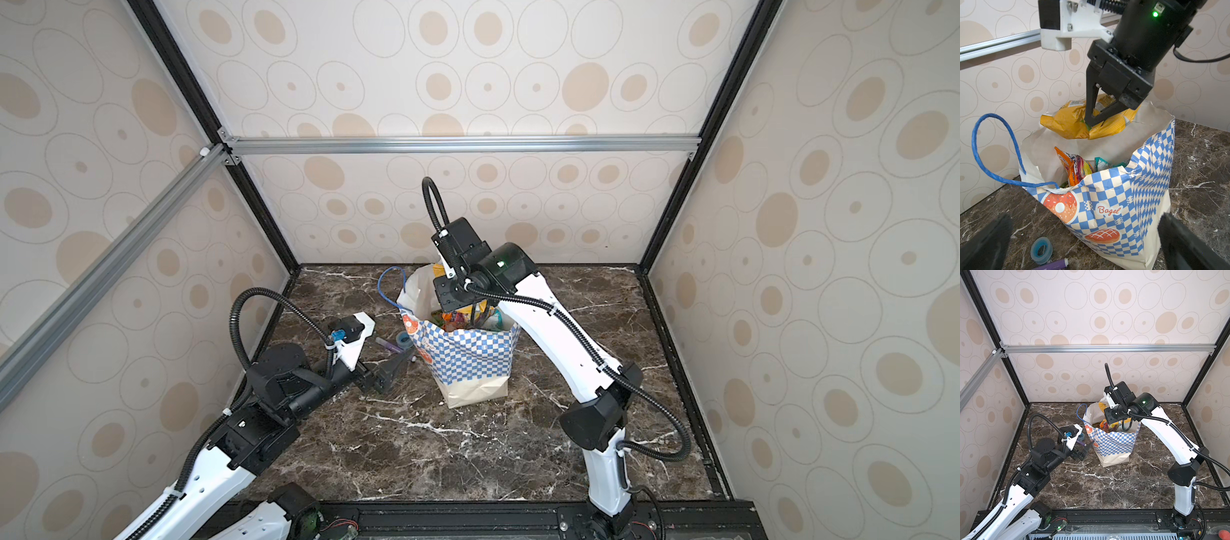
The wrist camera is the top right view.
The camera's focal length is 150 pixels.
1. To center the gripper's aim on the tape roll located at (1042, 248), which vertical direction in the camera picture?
Down
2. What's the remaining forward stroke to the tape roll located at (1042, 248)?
About 6.1 inches
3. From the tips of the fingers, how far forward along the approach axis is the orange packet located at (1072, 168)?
About 9.2 inches
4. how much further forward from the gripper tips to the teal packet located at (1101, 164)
About 12.4 inches
